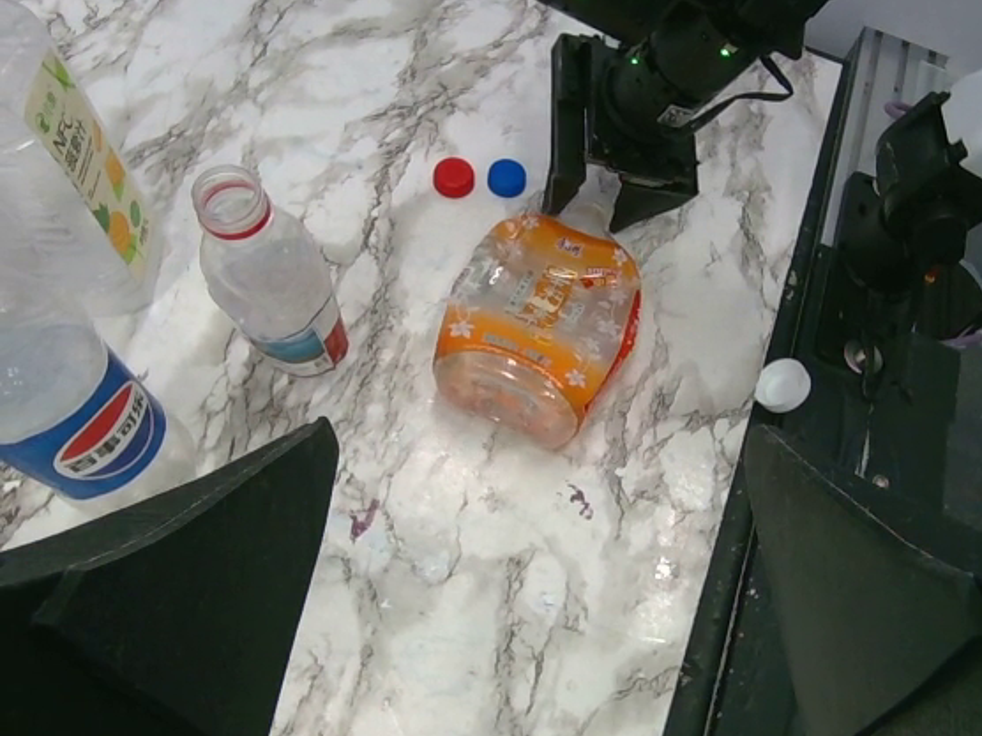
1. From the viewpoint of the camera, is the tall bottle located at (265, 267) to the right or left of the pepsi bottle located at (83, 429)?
Right.
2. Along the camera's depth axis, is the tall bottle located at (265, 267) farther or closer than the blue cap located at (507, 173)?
Closer.
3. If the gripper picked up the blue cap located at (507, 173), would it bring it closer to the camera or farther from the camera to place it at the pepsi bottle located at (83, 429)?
Closer.
